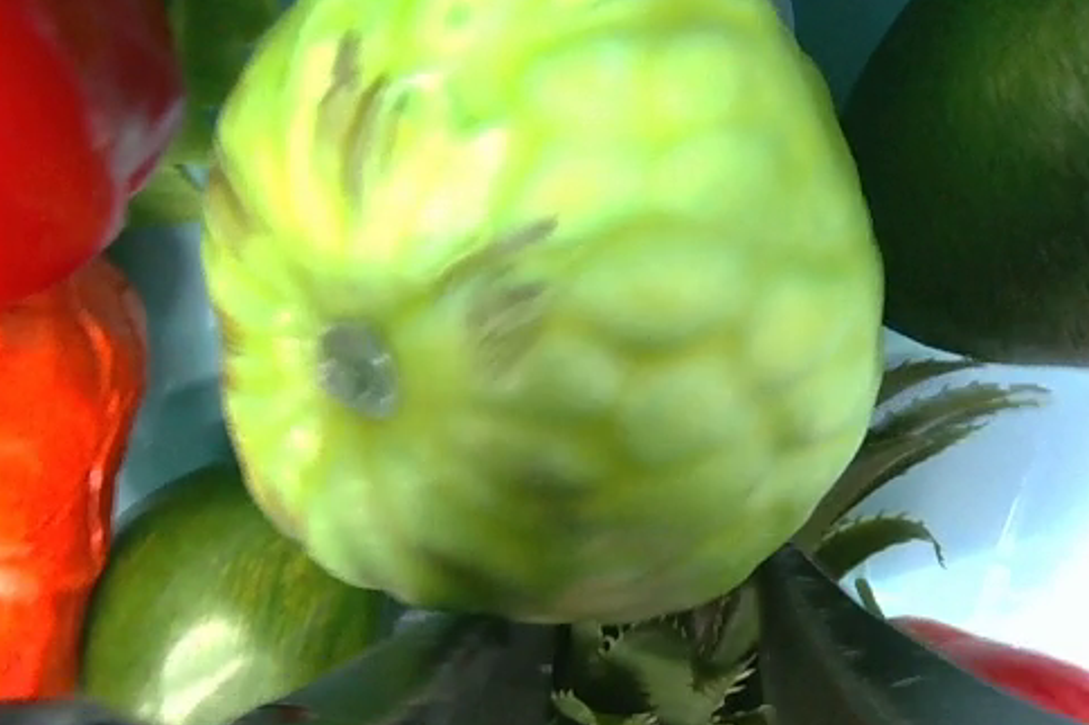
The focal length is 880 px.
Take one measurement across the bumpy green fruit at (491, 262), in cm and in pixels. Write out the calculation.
Actual size: about 7.4 cm
Opposite edges: (205, 262), (878, 262)
Size in pixels = 878 - 205 = 673 px
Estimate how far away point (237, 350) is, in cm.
9.8
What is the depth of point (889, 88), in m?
0.100
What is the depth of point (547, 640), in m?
0.131
